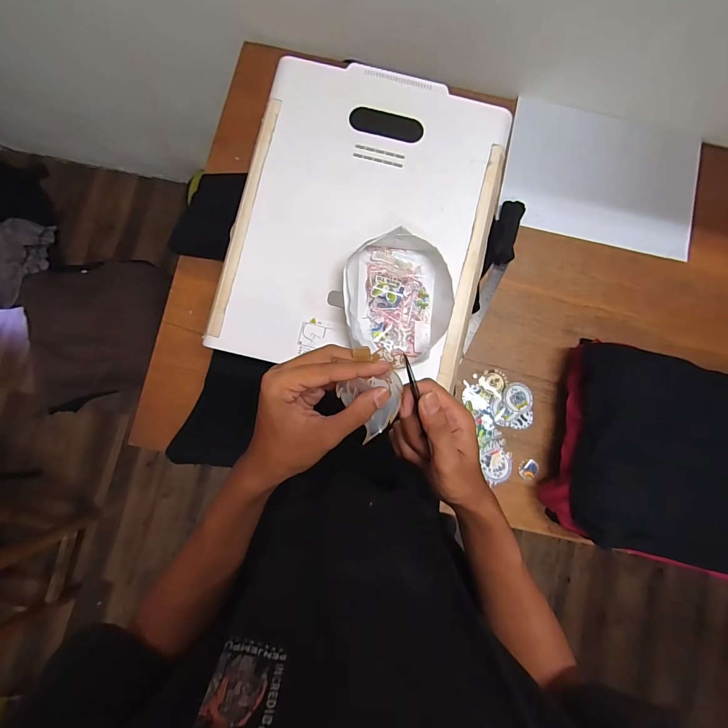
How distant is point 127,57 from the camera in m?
1.40

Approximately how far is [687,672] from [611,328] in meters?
1.67

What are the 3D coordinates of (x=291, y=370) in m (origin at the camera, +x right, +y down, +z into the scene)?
(-0.057, 0.005, 0.282)

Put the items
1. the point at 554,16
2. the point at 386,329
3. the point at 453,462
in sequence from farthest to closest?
the point at 554,16 → the point at 386,329 → the point at 453,462

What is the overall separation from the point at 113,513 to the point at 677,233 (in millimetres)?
1995

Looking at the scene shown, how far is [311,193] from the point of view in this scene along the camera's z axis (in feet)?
1.92

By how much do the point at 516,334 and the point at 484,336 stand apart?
70 millimetres

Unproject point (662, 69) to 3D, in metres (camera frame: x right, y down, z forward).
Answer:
(0.619, -0.612, 0.742)

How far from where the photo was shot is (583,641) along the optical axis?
142.8cm

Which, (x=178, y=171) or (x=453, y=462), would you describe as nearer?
(x=453, y=462)

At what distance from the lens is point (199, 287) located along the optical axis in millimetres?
730

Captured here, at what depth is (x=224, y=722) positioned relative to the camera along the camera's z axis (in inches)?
7.96

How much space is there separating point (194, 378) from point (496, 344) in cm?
60.7

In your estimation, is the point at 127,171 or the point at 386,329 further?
the point at 127,171

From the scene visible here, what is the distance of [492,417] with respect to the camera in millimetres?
716

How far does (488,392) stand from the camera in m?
0.73

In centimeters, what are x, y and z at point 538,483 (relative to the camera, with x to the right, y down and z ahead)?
(34.5, 23.6, 70.6)

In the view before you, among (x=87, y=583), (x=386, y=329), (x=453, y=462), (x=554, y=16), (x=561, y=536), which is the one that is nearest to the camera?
(x=453, y=462)

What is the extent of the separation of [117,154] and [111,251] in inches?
17.06

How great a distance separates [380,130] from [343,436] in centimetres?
53.8

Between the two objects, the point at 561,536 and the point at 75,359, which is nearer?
the point at 561,536

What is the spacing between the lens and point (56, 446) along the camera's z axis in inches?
54.76

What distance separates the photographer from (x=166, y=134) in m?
1.54
